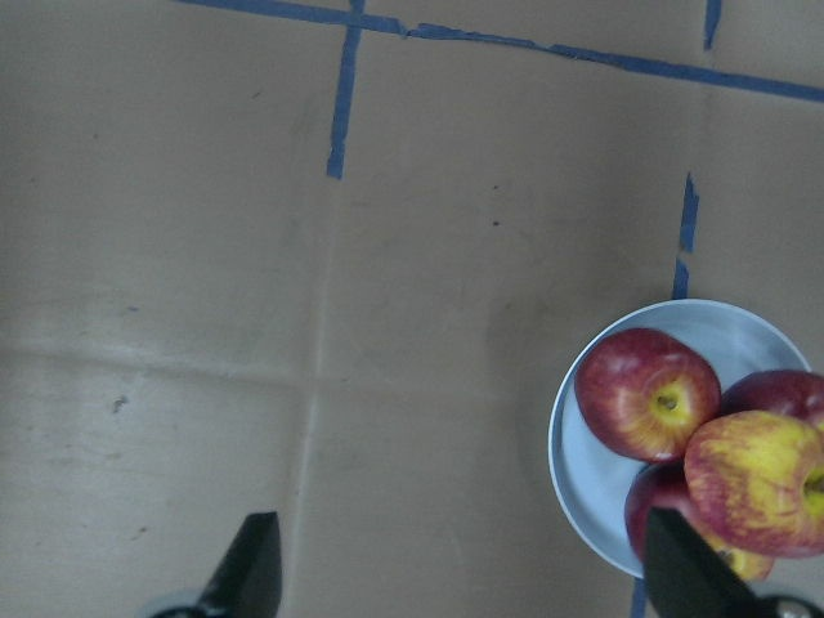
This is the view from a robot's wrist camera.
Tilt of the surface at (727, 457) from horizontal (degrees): 54°
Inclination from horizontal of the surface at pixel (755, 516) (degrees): 38°
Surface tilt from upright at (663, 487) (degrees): 14°
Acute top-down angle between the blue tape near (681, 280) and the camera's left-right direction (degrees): 90°
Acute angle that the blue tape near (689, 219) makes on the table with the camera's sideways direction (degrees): 84°
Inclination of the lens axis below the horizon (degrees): 88°
